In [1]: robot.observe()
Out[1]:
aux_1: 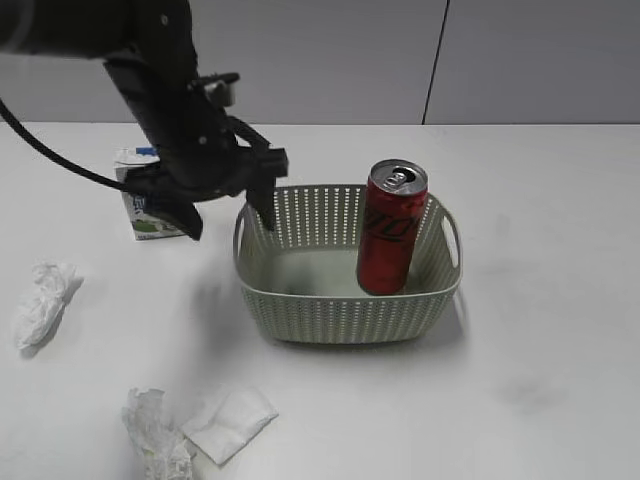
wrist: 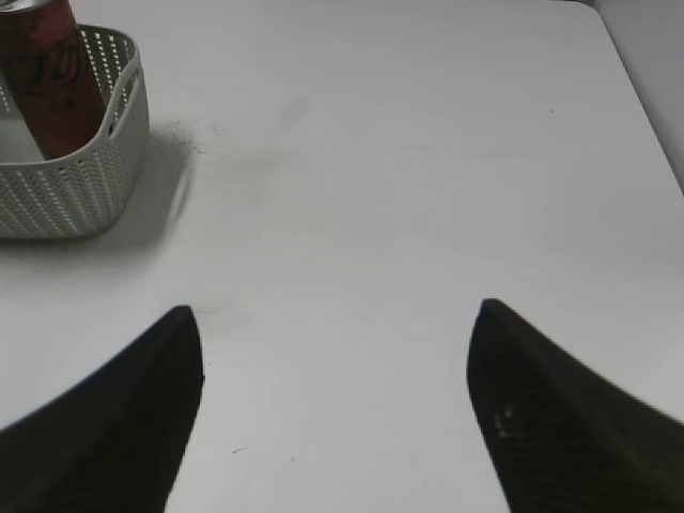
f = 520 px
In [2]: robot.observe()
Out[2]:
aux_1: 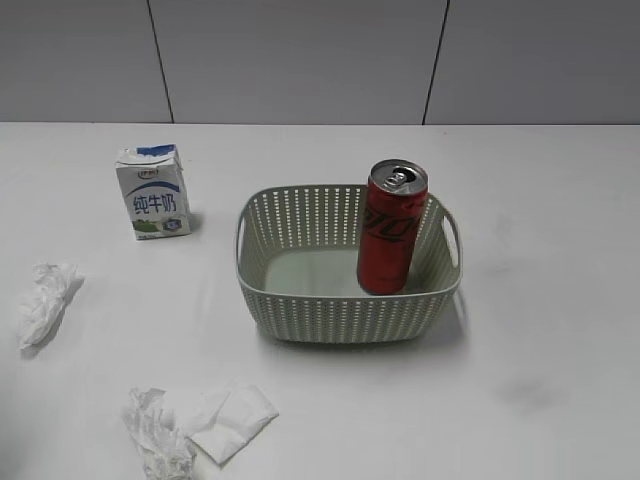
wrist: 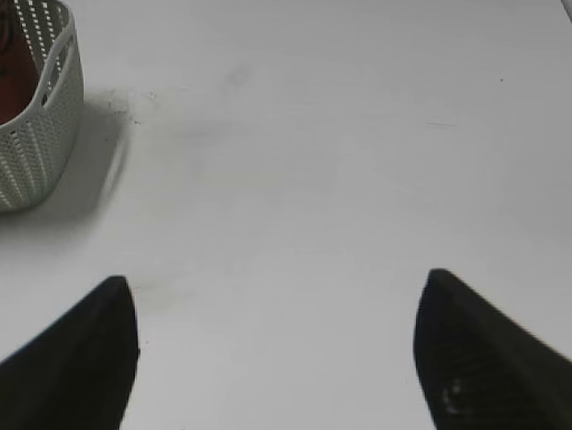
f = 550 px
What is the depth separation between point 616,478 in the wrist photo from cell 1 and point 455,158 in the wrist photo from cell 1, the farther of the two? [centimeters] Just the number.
38.4
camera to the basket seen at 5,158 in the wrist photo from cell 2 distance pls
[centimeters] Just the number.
33.6
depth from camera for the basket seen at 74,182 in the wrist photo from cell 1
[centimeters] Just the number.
33.7
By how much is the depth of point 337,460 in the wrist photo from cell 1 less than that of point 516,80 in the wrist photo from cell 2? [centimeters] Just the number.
20.1
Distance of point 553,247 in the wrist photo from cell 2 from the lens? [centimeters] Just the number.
38.3
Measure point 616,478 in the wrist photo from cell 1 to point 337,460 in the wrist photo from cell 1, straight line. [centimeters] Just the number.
24.9
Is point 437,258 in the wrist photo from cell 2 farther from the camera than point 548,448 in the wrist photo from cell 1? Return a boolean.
True
